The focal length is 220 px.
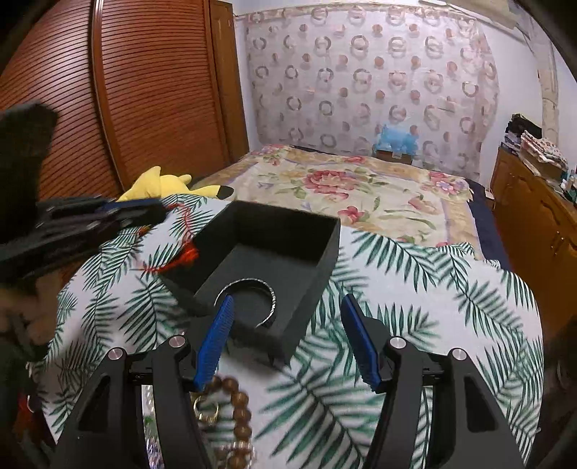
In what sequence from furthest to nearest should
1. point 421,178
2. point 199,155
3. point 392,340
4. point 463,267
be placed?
point 199,155 > point 421,178 > point 463,267 > point 392,340

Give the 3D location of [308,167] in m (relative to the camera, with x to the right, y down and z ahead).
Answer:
(0.117, -0.425, 1.203)

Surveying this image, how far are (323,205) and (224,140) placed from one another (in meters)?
0.824

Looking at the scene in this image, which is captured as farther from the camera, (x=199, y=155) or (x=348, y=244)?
(x=199, y=155)

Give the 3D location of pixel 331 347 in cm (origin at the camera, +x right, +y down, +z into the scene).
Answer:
(3.7, 8.7, 17.0)

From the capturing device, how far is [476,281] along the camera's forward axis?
0.187 m

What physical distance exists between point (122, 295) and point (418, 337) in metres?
0.344

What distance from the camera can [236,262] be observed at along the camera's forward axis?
25.5cm

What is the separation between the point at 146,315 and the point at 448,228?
93.5 cm

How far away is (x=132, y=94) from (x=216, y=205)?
0.842 meters

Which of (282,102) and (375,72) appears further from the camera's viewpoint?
(282,102)

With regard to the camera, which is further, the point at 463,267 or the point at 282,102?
the point at 282,102

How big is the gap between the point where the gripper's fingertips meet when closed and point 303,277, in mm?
102

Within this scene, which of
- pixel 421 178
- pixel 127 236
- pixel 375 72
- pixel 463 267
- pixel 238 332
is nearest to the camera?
pixel 238 332

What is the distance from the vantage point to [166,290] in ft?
0.766

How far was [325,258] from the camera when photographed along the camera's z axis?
17.8 cm

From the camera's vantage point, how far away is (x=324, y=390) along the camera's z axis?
142 millimetres

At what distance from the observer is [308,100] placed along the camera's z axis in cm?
172.3

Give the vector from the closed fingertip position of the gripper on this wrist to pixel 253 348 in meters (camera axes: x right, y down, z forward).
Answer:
(-0.030, 0.053, 0.044)

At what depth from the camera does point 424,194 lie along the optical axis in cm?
90.1

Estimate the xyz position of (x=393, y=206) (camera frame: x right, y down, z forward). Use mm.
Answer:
(441, -152, 838)

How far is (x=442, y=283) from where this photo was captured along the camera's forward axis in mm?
197

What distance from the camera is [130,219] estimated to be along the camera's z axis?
5.25 inches

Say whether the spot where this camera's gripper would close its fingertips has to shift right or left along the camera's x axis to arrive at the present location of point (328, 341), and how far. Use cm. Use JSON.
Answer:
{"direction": "right", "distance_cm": 3.4}

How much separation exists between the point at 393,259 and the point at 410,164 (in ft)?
5.507

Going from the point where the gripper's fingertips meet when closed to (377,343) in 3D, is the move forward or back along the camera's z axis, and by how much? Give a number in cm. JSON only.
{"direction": "back", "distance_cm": 5.2}

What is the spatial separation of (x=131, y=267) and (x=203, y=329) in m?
0.270
